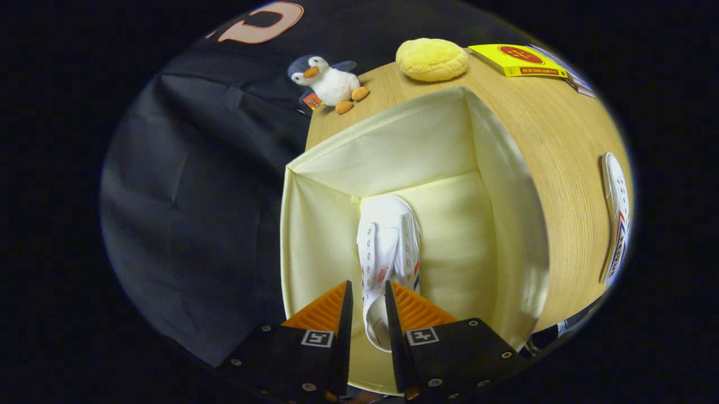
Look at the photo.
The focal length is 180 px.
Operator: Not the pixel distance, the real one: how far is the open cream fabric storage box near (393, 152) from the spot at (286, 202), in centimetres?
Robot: Looks like 12.0 centimetres.
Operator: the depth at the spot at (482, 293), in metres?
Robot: 0.193 metres from the camera.
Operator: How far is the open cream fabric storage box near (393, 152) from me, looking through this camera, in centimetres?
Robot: Maybe 16.9 centimetres.
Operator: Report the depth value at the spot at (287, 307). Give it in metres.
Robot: Roughly 0.137 metres from the viewpoint.
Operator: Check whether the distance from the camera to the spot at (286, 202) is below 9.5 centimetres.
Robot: Nope
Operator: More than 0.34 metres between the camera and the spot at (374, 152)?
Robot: Nope
